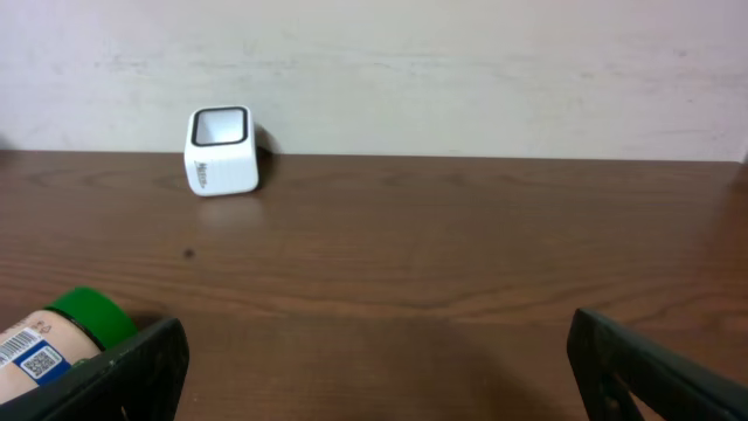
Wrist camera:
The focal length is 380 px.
Robot, how far forward along the gripper's pointing direction is the jar from your fingertips? 9.9 centimeters
How far in front of the end effector tip, along its axis, is the scanner? 38.5 centimeters
Left of the end effector or right of it, where's the scanner? left
